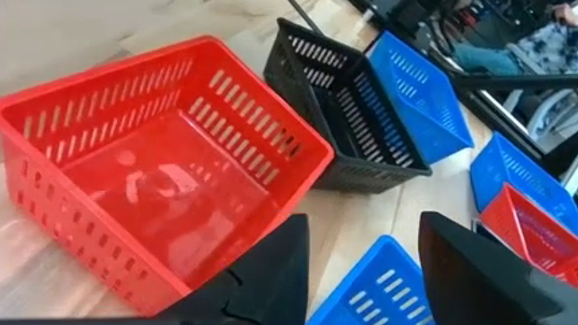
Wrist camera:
[request] Find which of the point at <285, 308> and the point at <317, 320> lies farther from the camera.
[reply] point at <317, 320>
[request] Find which of the red basket near <160, 173> and the point at <324, 112> lies farther from the camera.
[reply] point at <324, 112>
[request] Find which of the point at <66, 82> and the point at <258, 294> lies farther from the camera.
[reply] point at <66, 82>
[request] Find which of the point at <386, 128> and the point at <180, 53> lies farther from the camera.
[reply] point at <386, 128>
[request] Distance of the point at <324, 112> relative to the point at <258, 294>? In cm, please.
[reply] 38.5
